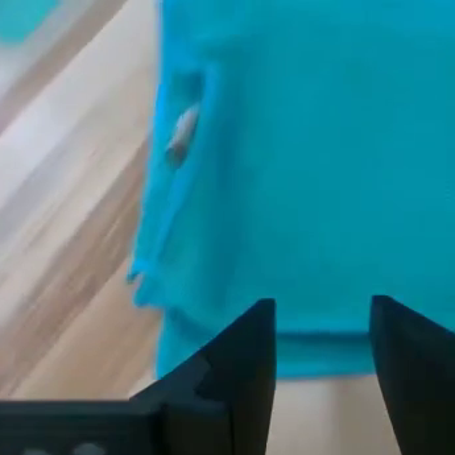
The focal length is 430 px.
Q1. Identify whether the teal towel at column 346, row 197 is left or right of the gripper in the image. Tell me briefly.
A1. Right for the teal towel at column 346, row 197.

Q2. What's the camera depth reading for the teal towel at column 346, row 197? Tell me briefly.
A2. Depth: 16 cm.

Q3. Based on the wrist camera image, which vertical direction must the end effector shift to point directly at the teal towel at column 346, row 197? Answer in a sentence.
A3. It has to go up to point at the teal towel at column 346, row 197.

